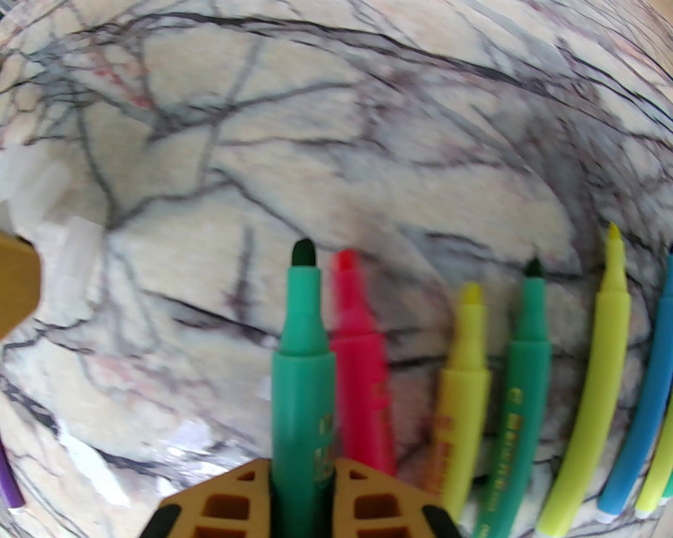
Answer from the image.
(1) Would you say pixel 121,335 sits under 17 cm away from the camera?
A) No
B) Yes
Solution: B
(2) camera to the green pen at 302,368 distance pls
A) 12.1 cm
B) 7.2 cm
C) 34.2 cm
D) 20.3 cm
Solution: B
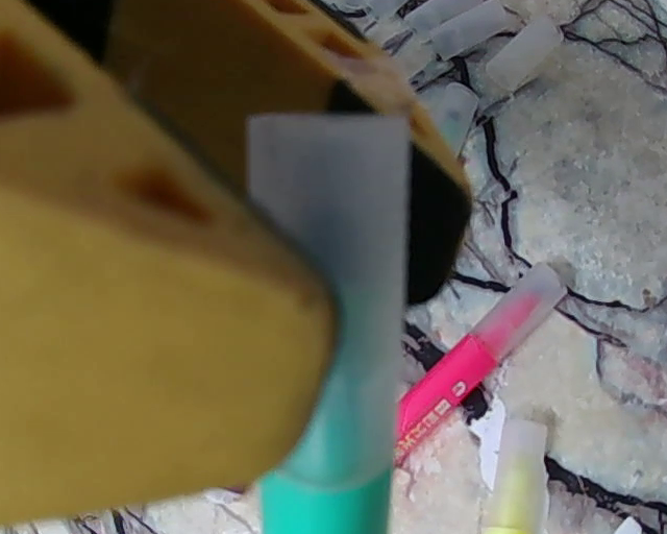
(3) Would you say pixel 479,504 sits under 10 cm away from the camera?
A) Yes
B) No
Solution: B
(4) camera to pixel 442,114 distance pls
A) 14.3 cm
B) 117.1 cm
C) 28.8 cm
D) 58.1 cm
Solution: C
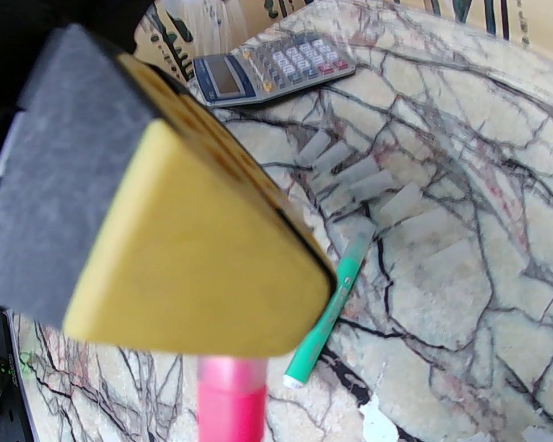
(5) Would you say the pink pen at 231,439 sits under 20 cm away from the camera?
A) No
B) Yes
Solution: B
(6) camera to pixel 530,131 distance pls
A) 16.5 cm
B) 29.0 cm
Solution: B
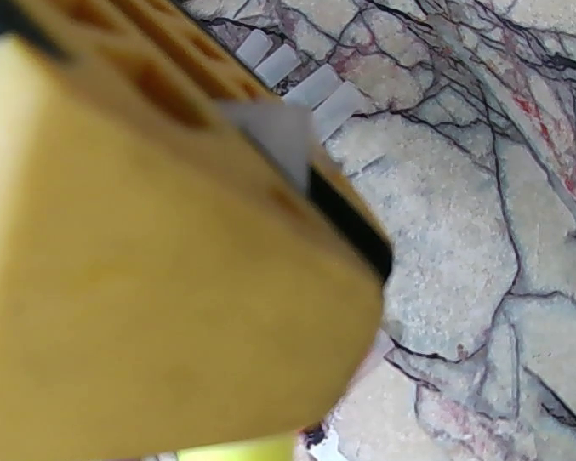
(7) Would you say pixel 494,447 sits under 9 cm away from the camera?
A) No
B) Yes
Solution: A
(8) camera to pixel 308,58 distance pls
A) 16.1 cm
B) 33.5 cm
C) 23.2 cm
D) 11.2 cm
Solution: B
